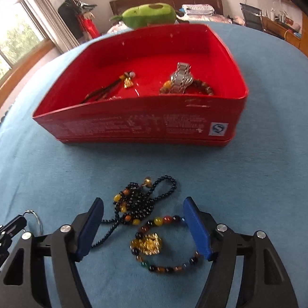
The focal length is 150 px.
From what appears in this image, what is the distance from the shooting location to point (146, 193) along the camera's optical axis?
0.430 ft

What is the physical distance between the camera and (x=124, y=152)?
0.17 meters

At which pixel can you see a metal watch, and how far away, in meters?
[181, 76], 0.168 meters

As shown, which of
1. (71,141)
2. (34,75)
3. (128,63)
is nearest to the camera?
(71,141)

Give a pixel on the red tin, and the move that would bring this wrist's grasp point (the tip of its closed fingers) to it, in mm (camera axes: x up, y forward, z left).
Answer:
[143, 132], offset (65, 19, 2)

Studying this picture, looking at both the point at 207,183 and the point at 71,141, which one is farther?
the point at 71,141

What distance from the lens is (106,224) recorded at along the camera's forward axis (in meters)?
0.13

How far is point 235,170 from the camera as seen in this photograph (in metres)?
0.13

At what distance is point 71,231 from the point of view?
0.07 meters

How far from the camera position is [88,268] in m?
0.11

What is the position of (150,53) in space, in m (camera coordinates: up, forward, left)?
(0.216, 0.259, 0.004)

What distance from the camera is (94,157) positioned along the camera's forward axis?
0.561ft

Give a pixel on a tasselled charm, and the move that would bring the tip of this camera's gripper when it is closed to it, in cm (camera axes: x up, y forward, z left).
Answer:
(126, 79), offset (17.2, 9.7, 3.6)

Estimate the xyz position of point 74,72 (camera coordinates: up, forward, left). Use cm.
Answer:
(15.6, 21.3, 14.6)

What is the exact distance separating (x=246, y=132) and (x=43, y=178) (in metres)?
0.29

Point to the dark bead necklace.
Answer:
(138, 203)

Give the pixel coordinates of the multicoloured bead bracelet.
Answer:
[167, 246]

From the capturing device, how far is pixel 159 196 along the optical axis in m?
0.13

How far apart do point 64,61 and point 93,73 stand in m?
0.37

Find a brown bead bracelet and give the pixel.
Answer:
(203, 85)

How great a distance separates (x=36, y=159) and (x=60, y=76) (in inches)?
6.03

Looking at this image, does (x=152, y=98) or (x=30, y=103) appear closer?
(x=152, y=98)

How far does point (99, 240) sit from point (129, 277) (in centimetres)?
5.2
